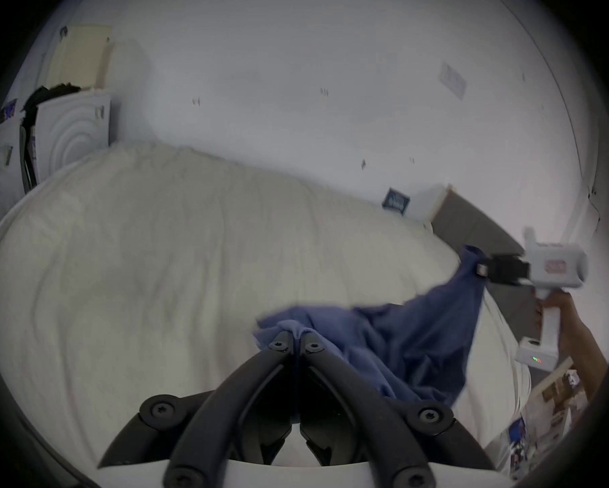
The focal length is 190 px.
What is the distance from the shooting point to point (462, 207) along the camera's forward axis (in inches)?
33.50

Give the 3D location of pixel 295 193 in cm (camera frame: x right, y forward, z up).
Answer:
(-3.6, 72.5, 19.6)

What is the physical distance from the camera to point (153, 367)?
0.498 ft

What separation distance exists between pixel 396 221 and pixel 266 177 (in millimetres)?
667

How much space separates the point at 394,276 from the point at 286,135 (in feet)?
2.76

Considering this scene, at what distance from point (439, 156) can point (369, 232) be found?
2.787 feet

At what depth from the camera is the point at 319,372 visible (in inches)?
2.66

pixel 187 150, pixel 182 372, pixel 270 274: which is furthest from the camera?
pixel 187 150

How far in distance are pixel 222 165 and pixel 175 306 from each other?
27.46 inches

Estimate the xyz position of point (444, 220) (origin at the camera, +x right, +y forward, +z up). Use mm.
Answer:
(854, 973, 146)

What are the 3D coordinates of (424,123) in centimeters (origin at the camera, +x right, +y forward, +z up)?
(69.8, 83.1, 70.2)

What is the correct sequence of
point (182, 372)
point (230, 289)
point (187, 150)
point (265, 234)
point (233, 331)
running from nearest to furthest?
1. point (182, 372)
2. point (233, 331)
3. point (230, 289)
4. point (265, 234)
5. point (187, 150)

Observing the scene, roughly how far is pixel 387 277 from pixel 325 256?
0.18m

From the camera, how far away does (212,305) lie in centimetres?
25.5

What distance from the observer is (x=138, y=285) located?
0.22 metres

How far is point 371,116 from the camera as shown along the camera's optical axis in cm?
83.8

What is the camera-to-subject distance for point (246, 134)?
87.6 centimetres

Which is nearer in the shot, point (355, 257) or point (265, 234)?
point (265, 234)

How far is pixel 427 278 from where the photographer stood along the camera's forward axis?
1.781 ft

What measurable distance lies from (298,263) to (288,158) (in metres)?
0.76

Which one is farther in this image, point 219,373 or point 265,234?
point 265,234

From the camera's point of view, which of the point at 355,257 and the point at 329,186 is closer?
the point at 355,257

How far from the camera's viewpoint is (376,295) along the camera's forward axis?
40.0 centimetres
